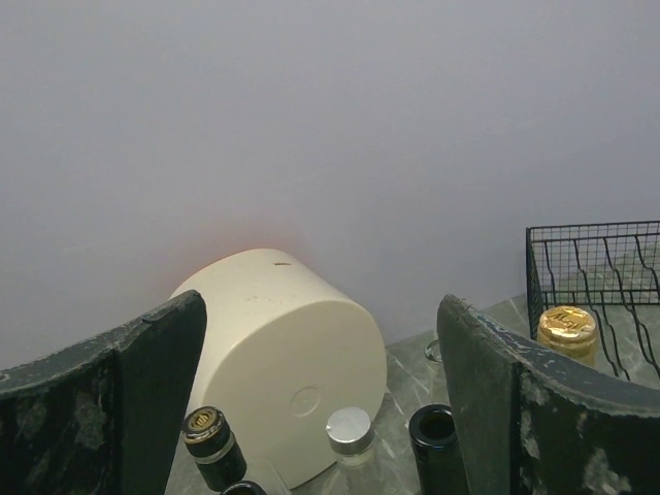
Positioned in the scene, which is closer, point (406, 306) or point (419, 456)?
point (419, 456)

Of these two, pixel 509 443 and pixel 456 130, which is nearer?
pixel 509 443

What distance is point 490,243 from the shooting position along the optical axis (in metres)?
0.723

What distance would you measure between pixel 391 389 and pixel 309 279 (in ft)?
0.810

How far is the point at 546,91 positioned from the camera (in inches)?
25.60

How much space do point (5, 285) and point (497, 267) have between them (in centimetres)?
70.9

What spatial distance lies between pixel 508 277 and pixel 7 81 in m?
0.747

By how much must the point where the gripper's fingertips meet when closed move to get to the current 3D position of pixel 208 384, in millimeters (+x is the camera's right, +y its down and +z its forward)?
(-108, 108, 262)

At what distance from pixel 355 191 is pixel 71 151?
352mm

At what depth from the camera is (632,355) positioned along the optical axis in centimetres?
60.3

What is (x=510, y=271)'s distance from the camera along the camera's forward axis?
0.756 metres

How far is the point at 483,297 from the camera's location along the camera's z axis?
75.9cm

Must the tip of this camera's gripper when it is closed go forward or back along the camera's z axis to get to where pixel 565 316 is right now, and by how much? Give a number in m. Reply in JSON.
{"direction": "forward", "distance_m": 0.085}

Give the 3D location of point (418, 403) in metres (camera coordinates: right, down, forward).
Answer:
(0.123, 0.217, 0.614)

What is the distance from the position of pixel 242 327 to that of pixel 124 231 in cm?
23.8

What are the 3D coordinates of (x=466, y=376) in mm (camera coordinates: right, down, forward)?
(36, 34, 115)

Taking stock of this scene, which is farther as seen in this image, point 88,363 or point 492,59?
point 492,59

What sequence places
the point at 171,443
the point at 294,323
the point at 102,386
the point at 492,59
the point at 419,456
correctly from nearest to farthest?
the point at 102,386 → the point at 171,443 → the point at 419,456 → the point at 294,323 → the point at 492,59

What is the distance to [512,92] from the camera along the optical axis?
63.6 cm

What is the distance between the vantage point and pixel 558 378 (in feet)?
0.257

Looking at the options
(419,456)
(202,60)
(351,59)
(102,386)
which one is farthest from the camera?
(351,59)

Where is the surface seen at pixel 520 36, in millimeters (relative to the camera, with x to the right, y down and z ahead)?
(264, -292, 610)

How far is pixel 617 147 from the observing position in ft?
2.375

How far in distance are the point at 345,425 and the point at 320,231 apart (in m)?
0.352

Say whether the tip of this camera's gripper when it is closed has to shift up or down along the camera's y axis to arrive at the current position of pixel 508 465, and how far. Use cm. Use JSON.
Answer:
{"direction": "down", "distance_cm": 2.5}

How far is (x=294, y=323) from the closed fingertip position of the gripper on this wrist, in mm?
301

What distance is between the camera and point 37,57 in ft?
1.552
